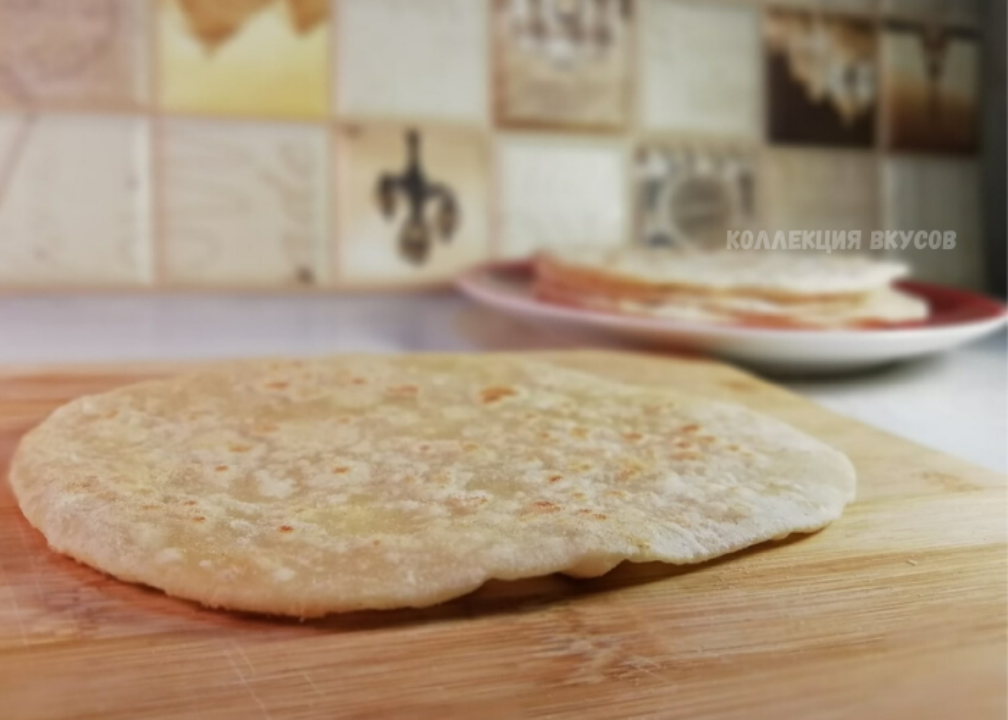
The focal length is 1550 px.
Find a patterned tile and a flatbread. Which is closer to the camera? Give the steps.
Patterned tile: at (244, 203), depth ≈ 79.2 cm
Flatbread: at (408, 477), depth ≈ 44.7 cm
Comparison: 44.7 < 79.2
Closer: flatbread
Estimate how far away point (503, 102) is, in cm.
83.1
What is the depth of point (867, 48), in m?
0.90
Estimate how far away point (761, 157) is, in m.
0.89
